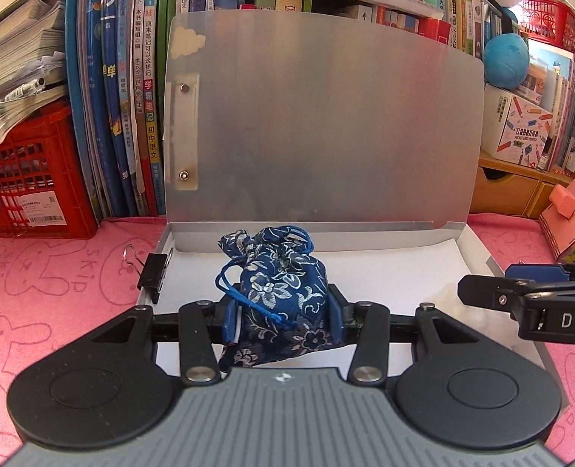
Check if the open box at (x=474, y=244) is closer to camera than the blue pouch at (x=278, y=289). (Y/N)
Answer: N
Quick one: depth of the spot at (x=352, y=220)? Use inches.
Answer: 10.5 inches
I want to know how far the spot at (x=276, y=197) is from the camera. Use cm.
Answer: 24.9 centimetres
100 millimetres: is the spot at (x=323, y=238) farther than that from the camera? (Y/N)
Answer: Y
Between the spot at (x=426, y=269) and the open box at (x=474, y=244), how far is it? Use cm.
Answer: 6.5 centimetres
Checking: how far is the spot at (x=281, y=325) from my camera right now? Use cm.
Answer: 11.8 centimetres
